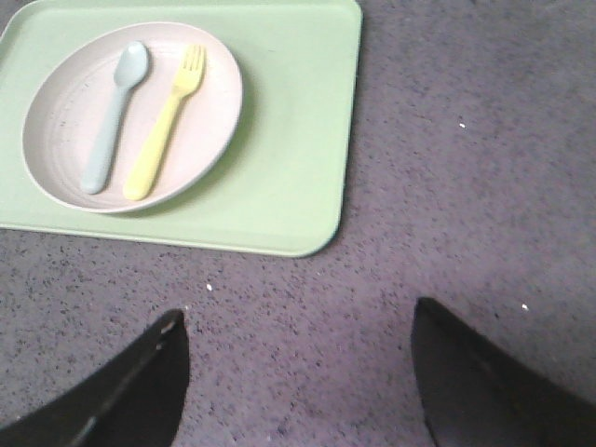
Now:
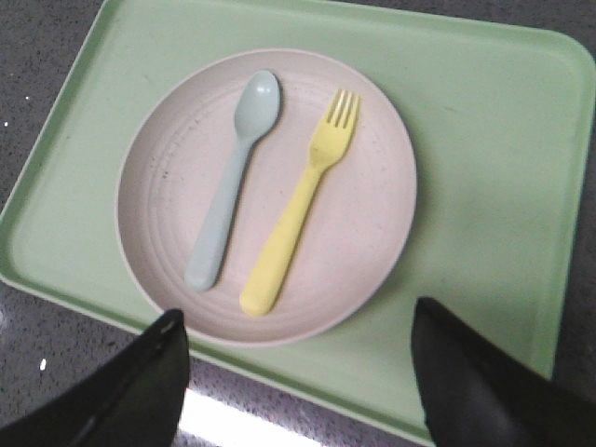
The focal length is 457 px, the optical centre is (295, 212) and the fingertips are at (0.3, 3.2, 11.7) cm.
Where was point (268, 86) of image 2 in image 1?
[138, 50]
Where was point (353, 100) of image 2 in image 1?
[200, 50]
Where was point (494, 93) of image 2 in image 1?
[299, 37]
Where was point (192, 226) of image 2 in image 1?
[84, 154]
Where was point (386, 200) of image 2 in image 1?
[228, 109]
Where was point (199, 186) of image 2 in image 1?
[91, 129]
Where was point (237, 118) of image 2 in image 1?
[116, 76]
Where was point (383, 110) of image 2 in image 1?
[222, 54]
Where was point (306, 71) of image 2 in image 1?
[165, 37]
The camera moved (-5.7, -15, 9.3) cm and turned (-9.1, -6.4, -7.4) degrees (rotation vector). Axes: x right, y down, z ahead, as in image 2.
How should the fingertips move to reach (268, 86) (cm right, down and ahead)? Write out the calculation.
Same point in image 1: (138, 50)
Lens distortion: small
Without the rotation = (138, 50) rotated by (9.1, 6.4, 7.4) degrees = (211, -48)
Disparity in y = -48 - 86 = -134 px
Pixels from centre = -48 - 212 = -260 px
Depth = (focal length · move down - pixels from centre · move ahead) / disparity = (457 · (-15) - (-260) · 9.3) / (-134) = (-6855 - (-2418)) / (-134) = -4437 / (-134) = 33.1 cm
Right of the camera = (x - centre x) · depth / focal length = (268 - 295) · 33.1 / 457 = -2.0 cm
Down from the camera = (y - centre y) · depth / focal length = (86 - 212) · 33.1 / 457 = -9.1 cm
From the fingertips = (right, down, depth) - fingertips = (-2.0, -9.1, 33.1) - (0.3, 3.2, 11.7) = (-2.3, -12.3, 21.4) cm
Between the fingers? no
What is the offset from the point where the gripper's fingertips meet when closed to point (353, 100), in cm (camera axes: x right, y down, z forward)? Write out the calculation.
Same point in image 1: (200, 50)
Lens distortion: small
Without the rotation = (200, 50) rotated by (9.1, 6.4, 7.4) degrees = (275, -43)
Disparity in y = -43 - 100 = -143 px
Pixels from centre = -43 - 212 = -255 px
Depth = (focal length · move down - pixels from centre · move ahead) / disparity = (457 · (-15) - (-255) · 9.3) / (-143) = (-6855 - (-2371.5)) / (-143) = -4483.5 / (-143) = 31.4 cm
Right of the camera = (x - centre x) · depth / focal length = (353 - 295) · 31.4 / 457 = 4.0 cm
Down from the camera = (y - centre y) · depth / focal length = (100 - 212) · 31.4 / 457 = -7.7 cm
From the fingertips = (right, down, depth) - fingertips = (4.0, -7.7, 31.4) - (0.3, 3.2, 11.7) = (3.7, -10.9, 19.7) cm
Between the fingers? no
